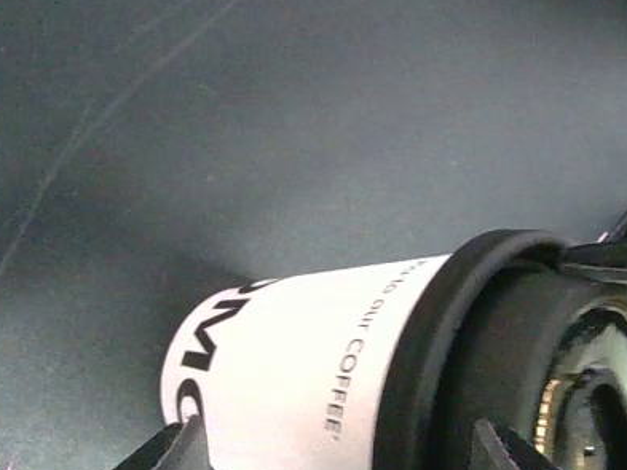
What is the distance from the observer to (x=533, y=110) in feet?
1.120

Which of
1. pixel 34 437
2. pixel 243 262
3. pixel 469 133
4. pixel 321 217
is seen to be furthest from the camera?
pixel 469 133

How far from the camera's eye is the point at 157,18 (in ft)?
0.644

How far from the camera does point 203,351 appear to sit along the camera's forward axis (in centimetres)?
16.5

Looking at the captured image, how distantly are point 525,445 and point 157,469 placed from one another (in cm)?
4.7

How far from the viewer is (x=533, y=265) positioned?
0.402 feet

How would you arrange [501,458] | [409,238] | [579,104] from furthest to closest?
[579,104] > [409,238] > [501,458]

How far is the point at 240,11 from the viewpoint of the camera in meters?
0.217

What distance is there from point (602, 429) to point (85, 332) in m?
0.134

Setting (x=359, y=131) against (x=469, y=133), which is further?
(x=469, y=133)

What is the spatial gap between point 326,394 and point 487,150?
223 millimetres

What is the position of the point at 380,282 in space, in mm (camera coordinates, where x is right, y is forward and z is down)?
(14, 129, 10)

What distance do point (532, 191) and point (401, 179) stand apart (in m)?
0.107

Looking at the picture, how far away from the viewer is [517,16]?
0.336m

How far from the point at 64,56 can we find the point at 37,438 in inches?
4.12

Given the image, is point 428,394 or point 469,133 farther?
point 469,133

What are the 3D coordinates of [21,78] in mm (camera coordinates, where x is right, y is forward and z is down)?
(-78, 169, -42)

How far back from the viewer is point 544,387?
0.103 metres

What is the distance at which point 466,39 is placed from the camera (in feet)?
0.995

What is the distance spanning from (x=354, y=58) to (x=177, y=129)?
8.8cm

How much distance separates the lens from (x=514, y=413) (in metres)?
0.098

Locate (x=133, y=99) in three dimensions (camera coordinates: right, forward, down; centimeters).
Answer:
(-5.4, 19.0, -4.1)

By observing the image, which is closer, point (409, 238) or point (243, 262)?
point (243, 262)
